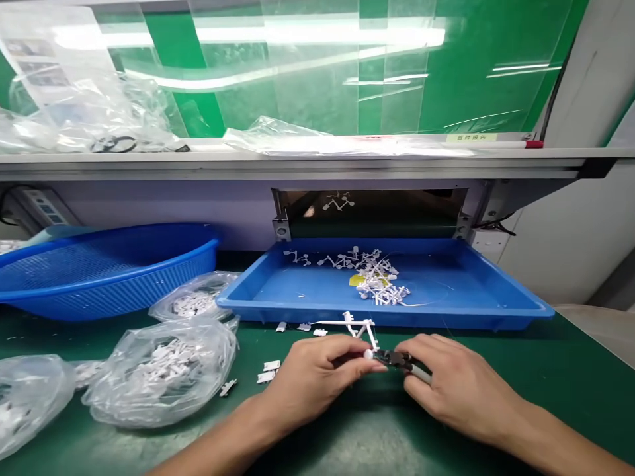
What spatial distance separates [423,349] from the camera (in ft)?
0.745

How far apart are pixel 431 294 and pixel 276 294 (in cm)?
35.4

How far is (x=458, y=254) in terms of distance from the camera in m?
0.584

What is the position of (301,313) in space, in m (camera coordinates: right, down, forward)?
(-0.029, 0.193, 0.415)

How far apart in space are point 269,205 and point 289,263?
0.789ft

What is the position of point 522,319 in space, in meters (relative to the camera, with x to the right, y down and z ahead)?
(0.338, 0.180, 0.306)

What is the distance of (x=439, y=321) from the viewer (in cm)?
32.2

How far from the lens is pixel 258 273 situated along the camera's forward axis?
1.705ft

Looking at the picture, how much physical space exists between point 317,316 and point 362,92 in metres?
0.605

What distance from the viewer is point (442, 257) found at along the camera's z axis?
0.583 m

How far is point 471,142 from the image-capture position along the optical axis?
416 millimetres

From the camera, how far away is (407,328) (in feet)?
1.195

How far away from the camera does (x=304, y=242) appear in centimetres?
75.9

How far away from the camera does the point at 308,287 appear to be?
51.4 centimetres

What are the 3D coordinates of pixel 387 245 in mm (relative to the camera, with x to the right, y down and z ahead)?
(235, 33, 681)
